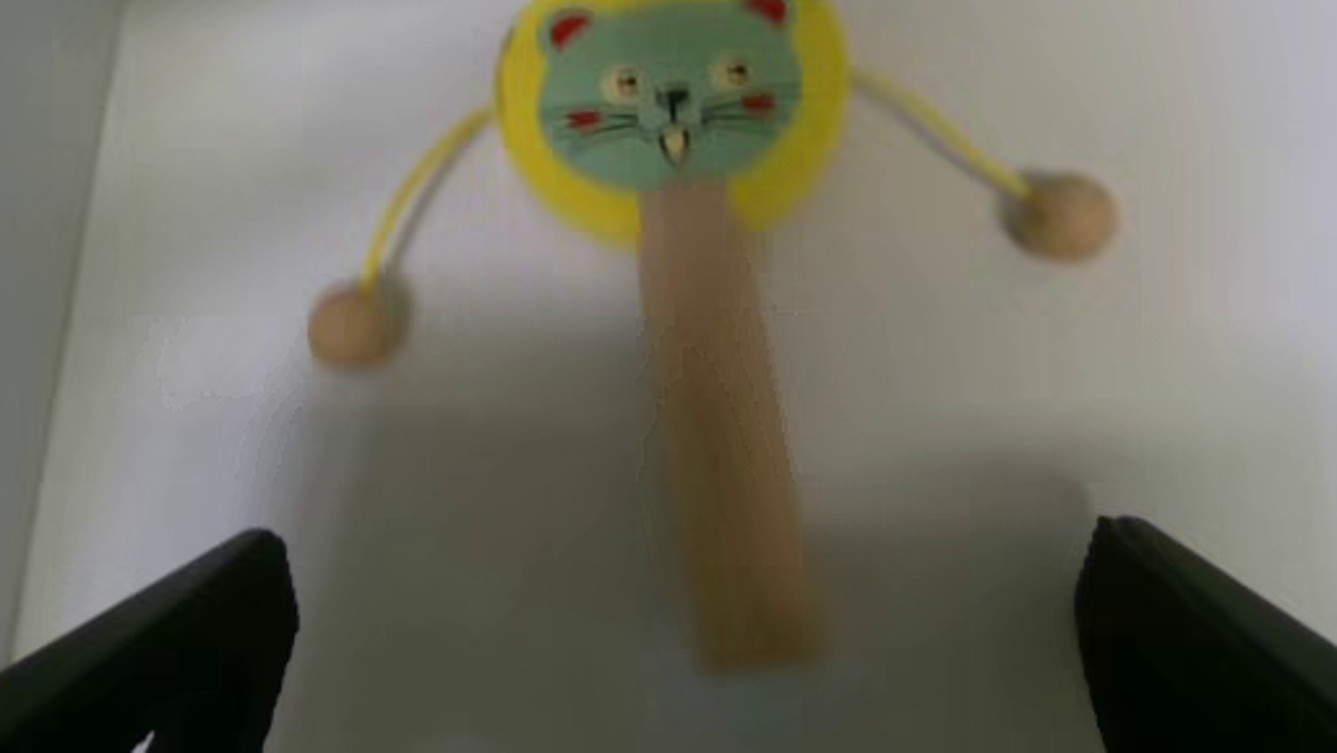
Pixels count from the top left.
Query: How long is the wooden handle in actual size? Round it.
Result: 0.06 m
Query: How much distance separates the camera from the wooden handle? Round it.
Result: 0.11 m
Query: Is the wooden handle's width under 0.03 m? Yes or no?
Result: yes
